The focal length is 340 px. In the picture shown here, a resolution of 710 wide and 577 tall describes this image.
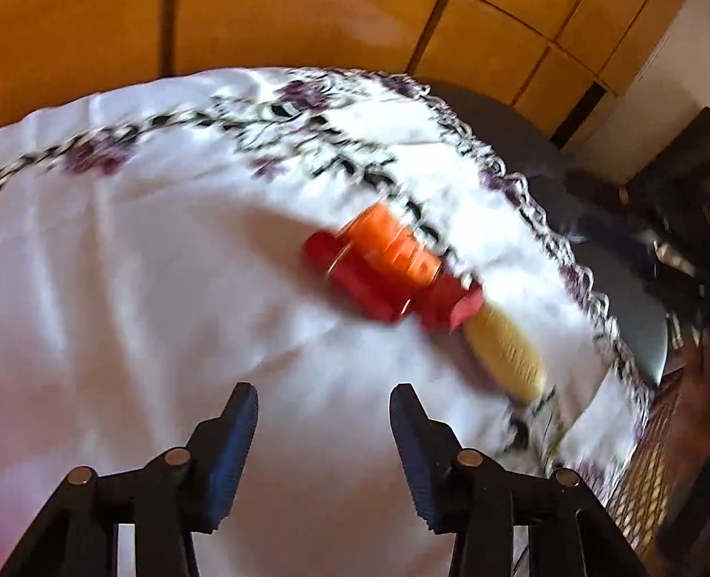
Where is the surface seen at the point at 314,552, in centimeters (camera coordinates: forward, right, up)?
(12.8, -1.6, -12.6)

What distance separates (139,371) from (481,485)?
15.9 centimetres

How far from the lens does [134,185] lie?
0.647 ft

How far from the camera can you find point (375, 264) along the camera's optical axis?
0.670 ft

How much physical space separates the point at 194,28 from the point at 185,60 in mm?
45

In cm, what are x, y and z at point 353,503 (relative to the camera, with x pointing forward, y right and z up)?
(14.7, 0.2, -10.7)

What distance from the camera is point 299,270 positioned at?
0.685ft

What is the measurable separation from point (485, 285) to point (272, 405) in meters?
0.183

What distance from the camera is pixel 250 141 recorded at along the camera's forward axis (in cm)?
25.5

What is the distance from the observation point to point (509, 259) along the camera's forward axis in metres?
0.287

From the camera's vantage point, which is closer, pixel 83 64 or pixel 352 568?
pixel 352 568

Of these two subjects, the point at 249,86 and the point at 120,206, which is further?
the point at 249,86

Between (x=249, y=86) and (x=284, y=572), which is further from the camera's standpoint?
(x=249, y=86)

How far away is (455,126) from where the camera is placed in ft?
1.283

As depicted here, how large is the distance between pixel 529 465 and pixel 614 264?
360 millimetres

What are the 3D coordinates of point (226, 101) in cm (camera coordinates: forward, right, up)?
(27.4, -11.8, 18.0)

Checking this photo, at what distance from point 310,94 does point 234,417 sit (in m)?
0.333

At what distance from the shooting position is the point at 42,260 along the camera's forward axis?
146 mm

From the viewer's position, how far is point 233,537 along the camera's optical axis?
4.71 inches

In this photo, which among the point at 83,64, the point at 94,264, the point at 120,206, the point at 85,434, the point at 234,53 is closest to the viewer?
the point at 85,434

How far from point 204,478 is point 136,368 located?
11.1cm

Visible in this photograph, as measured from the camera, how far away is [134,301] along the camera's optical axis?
16.1 cm

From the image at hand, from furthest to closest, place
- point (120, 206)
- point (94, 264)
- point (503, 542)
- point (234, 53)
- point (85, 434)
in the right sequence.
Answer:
1. point (234, 53)
2. point (120, 206)
3. point (94, 264)
4. point (85, 434)
5. point (503, 542)
